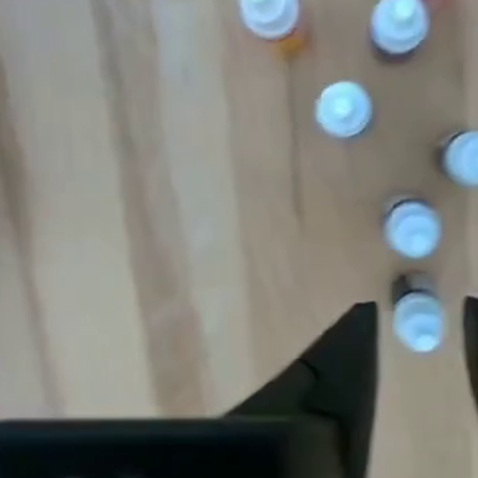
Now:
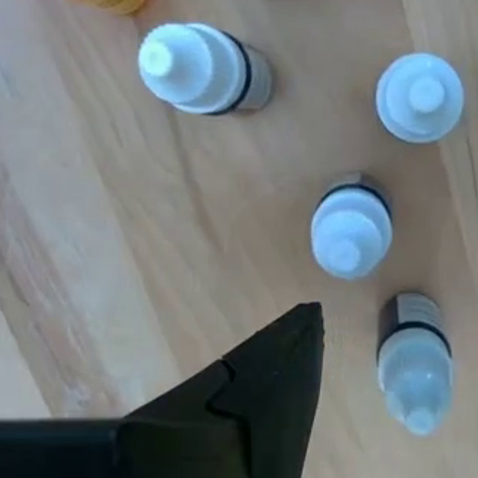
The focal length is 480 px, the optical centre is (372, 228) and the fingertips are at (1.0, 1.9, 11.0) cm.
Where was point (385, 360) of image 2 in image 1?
[402, 307]
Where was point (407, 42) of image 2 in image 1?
[463, 118]
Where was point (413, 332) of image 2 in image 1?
[422, 295]
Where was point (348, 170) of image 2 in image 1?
[403, 190]
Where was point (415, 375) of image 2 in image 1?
[424, 317]
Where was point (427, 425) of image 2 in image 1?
[428, 345]
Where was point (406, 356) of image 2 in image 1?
[420, 306]
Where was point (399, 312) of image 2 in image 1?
[412, 282]
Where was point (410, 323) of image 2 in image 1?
[420, 289]
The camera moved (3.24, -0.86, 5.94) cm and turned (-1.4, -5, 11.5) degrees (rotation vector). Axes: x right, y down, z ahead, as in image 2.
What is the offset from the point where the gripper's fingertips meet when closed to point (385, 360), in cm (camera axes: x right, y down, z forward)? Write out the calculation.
Match in image 1: (402, 307)
Lens distortion: small
Corrected for the turn = (402, 307) rotated by (1.4, 5, -11.5) degrees = (458, 284)
Disparity in y = 284 - 360 = -76 px
Pixels from centre = 284 - 228 = 56 px
Depth = (focal length * move down - pixels from centre * move ahead) / disparity = (480 * (-0.86) - 56 * 5.94) / (-76) = (-412.8 - 332.64) / (-76) = -745.44 / (-76) = 9.8 cm
Right of the camera = (x - centre x) * depth / focal length = (385 - 372) * 9.8 / 480 = 0.3 cm
Down from the camera = (y - centre y) * depth / focal length = (360 - 228) * 9.8 / 480 = 2.7 cm
From the fingertips = (right, down, depth) - fingertips = (0.3, 2.7, 9.8) - (1.0, 1.9, 11.0) = (-0.7, 0.8, -1.2) cm
If I closed now, would that point be between the fingertips? yes
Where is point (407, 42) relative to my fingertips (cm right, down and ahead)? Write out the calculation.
Match in image 1: (463, 118)
Lens distortion: small
Corrected for the turn = (463, 118) rotated by (1.4, 5, -11.5) degrees = (482, 83)
Disparity in x = 482 - 407 = 75 px
Pixels from centre = 482 - 372 = 110 px
Depth = (focal length * move right - pixels from centre * move ahead) / disparity = (480 * 3.24 - 110 * 5.94) / 75 = (1555.2 - 653.4) / 75 = 901.8 / 75 = 12.0 cm
Right of the camera = (x - centre x) * depth / focal length = (407 - 372) * 12.0 / 480 = 0.9 cm
Down from the camera = (y - centre y) * depth / focal length = (42 - 228) * 12.0 / 480 = -4.7 cm
From the fingertips = (right, down, depth) - fingertips = (0.9, -4.7, 12.0) - (1.0, 1.9, 11.0) = (-0.1, -6.6, 1.0) cm
If I closed now, would that point be between the fingertips? no
